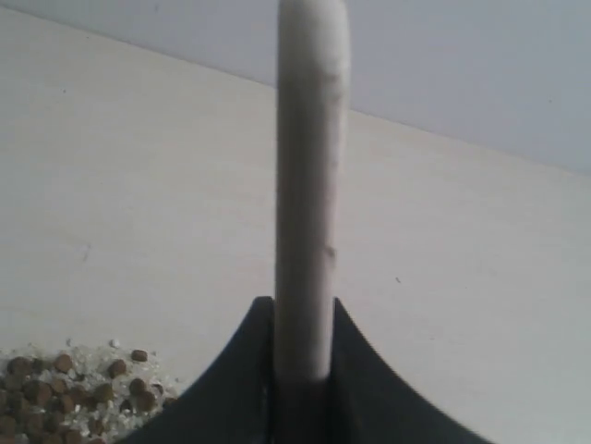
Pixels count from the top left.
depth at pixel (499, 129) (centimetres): 57.6
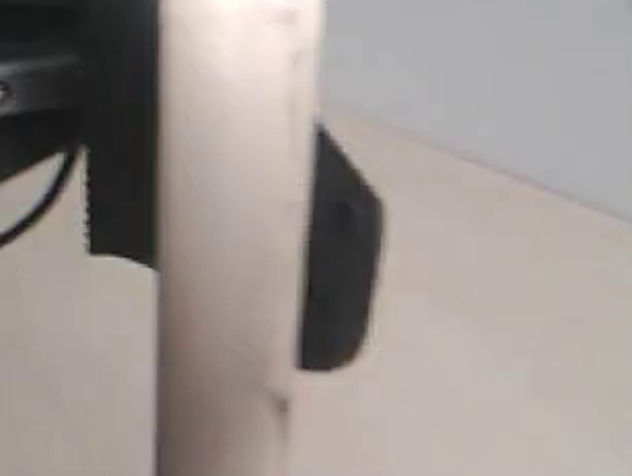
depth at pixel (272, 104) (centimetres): 7.1
